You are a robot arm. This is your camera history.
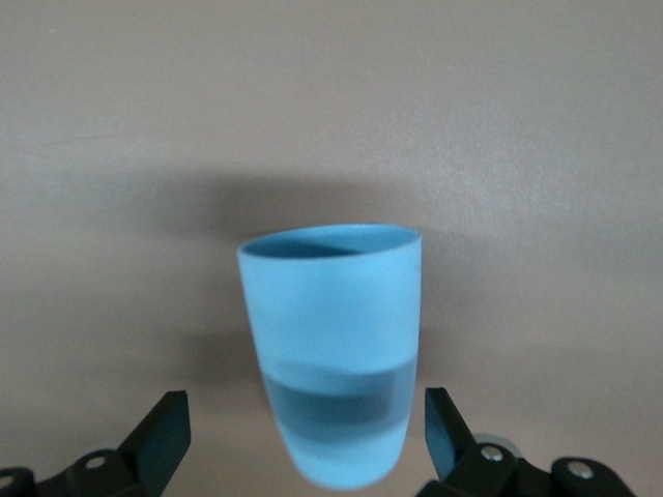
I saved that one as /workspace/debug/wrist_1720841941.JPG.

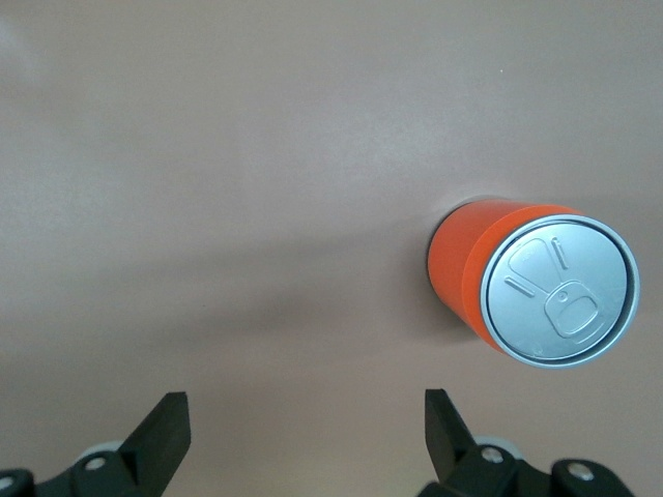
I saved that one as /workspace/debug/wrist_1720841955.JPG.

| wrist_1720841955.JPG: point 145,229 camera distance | 61 cm |
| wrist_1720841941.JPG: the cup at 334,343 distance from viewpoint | 15 cm |
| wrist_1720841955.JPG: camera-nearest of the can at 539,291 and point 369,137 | the can at 539,291 |
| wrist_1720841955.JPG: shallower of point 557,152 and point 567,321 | point 567,321 |
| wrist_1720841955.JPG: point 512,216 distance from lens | 43 cm |
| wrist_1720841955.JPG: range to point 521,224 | 41 cm |
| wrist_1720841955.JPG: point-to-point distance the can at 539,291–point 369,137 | 32 cm |
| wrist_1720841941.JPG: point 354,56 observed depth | 20 cm |
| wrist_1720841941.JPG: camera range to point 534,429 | 22 cm |
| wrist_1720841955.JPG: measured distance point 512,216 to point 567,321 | 12 cm |
